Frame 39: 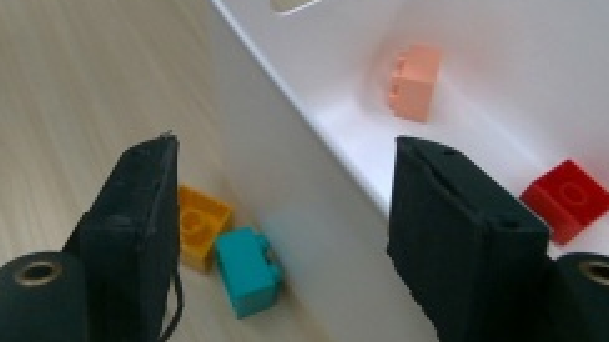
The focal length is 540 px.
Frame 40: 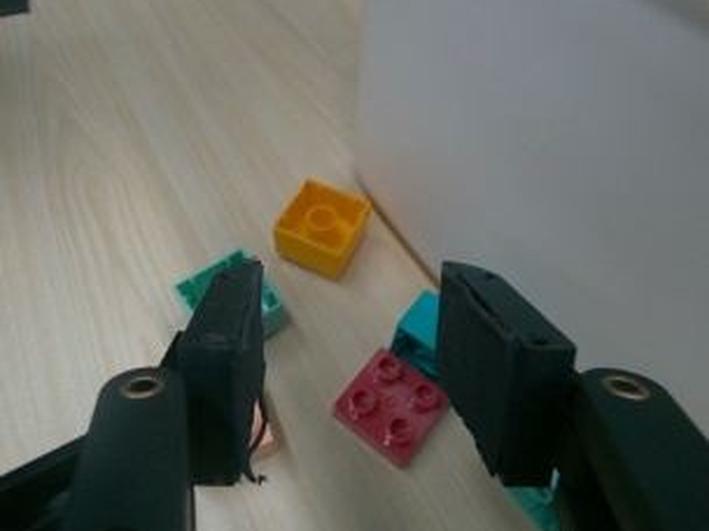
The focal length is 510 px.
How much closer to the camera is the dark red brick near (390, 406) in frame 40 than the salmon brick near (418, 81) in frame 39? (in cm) 12.1 centimetres
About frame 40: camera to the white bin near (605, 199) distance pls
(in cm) 11.7 centimetres
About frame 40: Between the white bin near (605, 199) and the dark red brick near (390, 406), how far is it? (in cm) 10.2 centimetres
